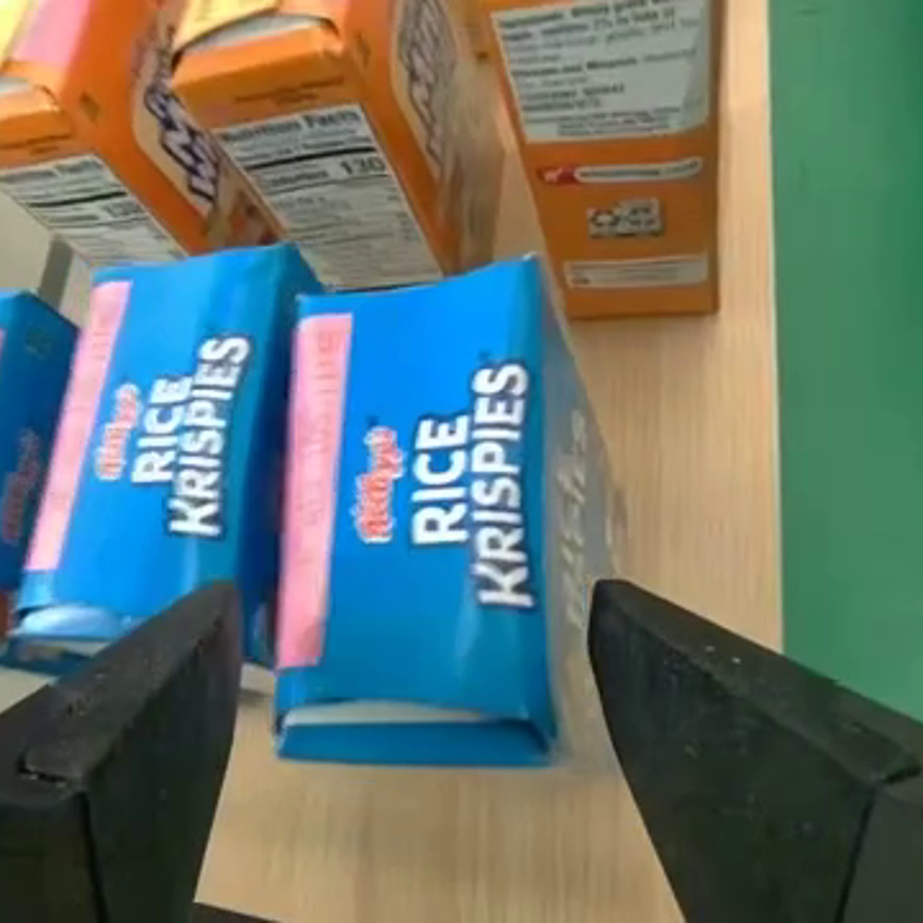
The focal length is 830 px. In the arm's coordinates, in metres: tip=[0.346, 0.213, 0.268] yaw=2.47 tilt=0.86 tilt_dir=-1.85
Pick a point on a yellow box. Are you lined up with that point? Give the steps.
Yellow box: at (606, 62)
Where the gripper would land if lowered straight down: (420, 614)
Error right in the image ≈ 0.035 m
Error up in the image ≈ 0.104 m
Image right, in the arm's axes = (cos(yaw), sin(yaw)) = (cos(2.47), sin(2.47)) = (-0.783, 0.622)
Image up, in the arm's axes = (-sin(yaw), cos(yaw)) = (-0.622, -0.783)
Move = error right × image right + error up × image up = 0.035 × (-0.783, 0.622) + 0.104 × (-0.622, -0.783) = (-0.092, -0.060) m
New position = tip + move = (0.346, 0.213) + (-0.092, -0.060) = (0.254, 0.153) m
Length of the move = √((-0.092)² + (-0.060)²) = 0.110 m
Lined up (within 0.02 m)? 0.110 ≥ 0.02, so no
